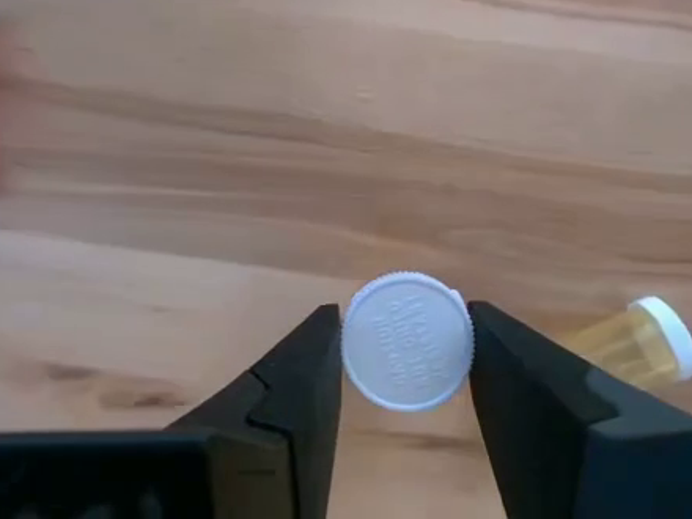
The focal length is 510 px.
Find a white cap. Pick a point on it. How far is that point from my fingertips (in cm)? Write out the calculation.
Where the fingertips would meet: pixel (410, 324), depth ≈ 10.9 cm
White cap: pixel (408, 327), depth ≈ 9.8 cm
Ahead = object depth - fingertip depth = 9.8 - 10.9 = -1.1 cm
Right of the fingertips ≈ -0.1 cm
Down from the fingertips ≈ -0.1 cm
Total distance = √(ahead² + right² + down²) = √((-1.1)² + (-0.1)² + (-0.1)²) = 1.1 cm
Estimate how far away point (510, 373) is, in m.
0.08
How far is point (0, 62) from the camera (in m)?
0.18
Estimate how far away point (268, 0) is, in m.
0.18
